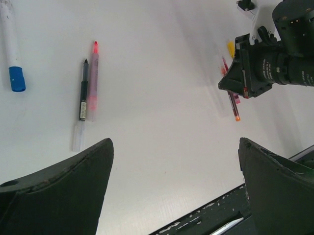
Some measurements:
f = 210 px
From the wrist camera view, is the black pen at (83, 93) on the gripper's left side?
yes

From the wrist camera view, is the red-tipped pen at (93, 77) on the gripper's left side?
yes

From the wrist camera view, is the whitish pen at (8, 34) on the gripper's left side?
yes

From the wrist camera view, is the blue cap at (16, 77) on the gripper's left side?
yes

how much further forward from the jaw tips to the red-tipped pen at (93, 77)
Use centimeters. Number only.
18.6

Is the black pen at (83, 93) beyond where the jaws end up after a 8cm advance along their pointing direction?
yes

